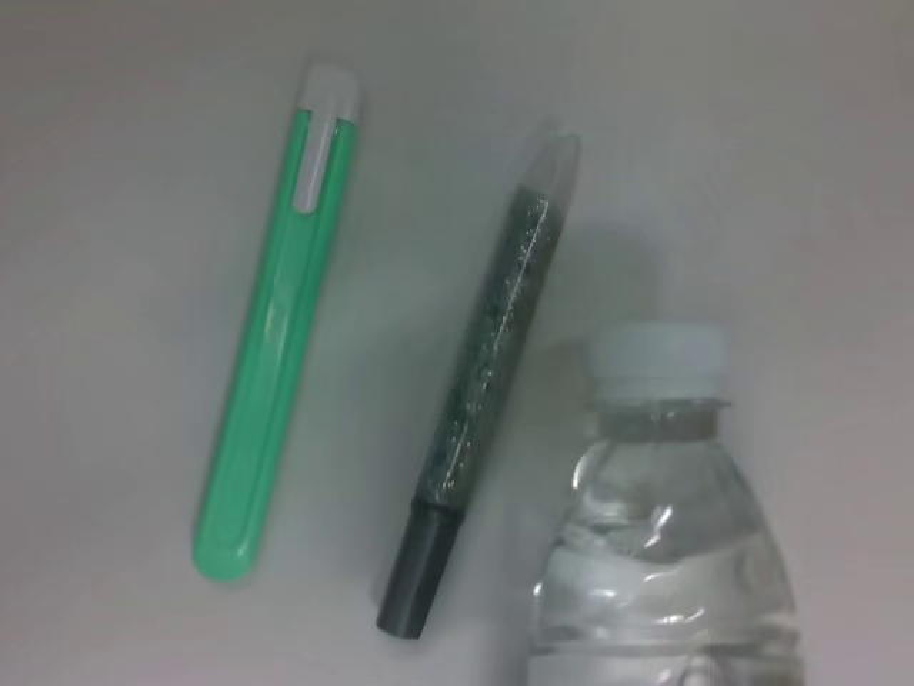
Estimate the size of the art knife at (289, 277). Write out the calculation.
Actual span ≈ 13.2 cm
Endpoints: (218, 579), (339, 69)
Span in pixels = √((339 − 218)² + (579 − 69)²) = 524 px
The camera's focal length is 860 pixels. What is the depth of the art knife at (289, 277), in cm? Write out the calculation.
Depth = focal length × actual span / span in pixels = 860 × 13.2 / 524 = 21.7 cm
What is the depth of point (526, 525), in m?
0.225
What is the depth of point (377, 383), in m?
0.223
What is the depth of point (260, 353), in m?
0.216
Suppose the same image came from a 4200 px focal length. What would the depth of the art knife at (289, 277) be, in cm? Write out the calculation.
Depth = focal length × actual span / span in pixels = 4200 × 13.2 / 524 = 105.8 cm
